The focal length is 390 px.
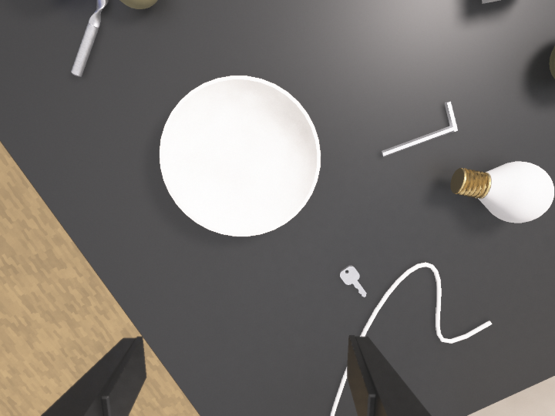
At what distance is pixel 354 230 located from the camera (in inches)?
16.17

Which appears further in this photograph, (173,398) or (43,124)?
(173,398)

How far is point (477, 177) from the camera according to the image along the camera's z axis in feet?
1.183

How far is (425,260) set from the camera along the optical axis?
420 millimetres

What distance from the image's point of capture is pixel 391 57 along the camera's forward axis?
37.0cm

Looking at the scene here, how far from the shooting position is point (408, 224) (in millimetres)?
410

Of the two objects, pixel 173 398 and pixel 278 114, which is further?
pixel 173 398

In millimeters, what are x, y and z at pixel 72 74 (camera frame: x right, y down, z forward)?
(-193, -126, 368)

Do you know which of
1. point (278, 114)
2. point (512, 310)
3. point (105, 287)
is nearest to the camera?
point (278, 114)

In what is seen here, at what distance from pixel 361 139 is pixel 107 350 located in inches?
49.80

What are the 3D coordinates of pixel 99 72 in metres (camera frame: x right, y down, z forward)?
(-0.168, -0.127, 0.368)

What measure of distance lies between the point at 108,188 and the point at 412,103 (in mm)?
314

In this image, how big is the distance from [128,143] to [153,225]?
0.281 ft

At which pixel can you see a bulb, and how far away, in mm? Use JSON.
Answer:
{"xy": [508, 190], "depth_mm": 352}

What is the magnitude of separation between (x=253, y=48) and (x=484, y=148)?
0.816 feet

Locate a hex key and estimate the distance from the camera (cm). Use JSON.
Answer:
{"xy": [427, 136], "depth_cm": 38.3}

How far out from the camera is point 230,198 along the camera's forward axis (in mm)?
393

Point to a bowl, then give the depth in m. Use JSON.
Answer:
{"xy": [240, 156], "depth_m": 0.385}

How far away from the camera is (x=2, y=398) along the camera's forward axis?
1355mm

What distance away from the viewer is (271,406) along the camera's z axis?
46.2cm
